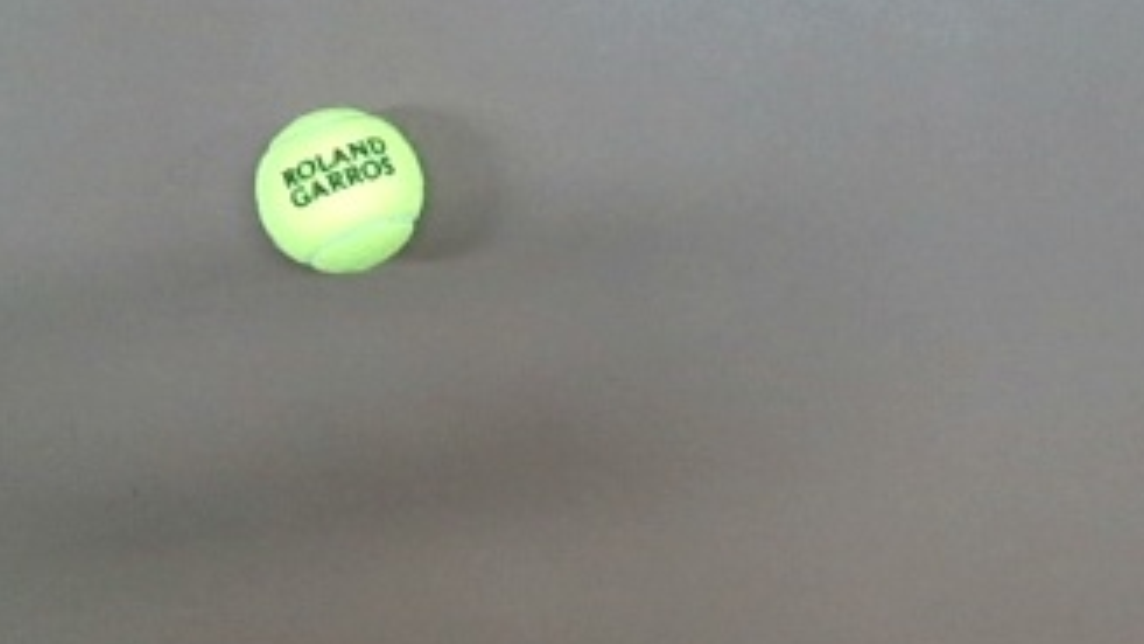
The ball at <341, 180> is roughly 6 centimetres across.
Seen from the camera, the ball at <341, 180> lies at a depth of 54 centimetres.
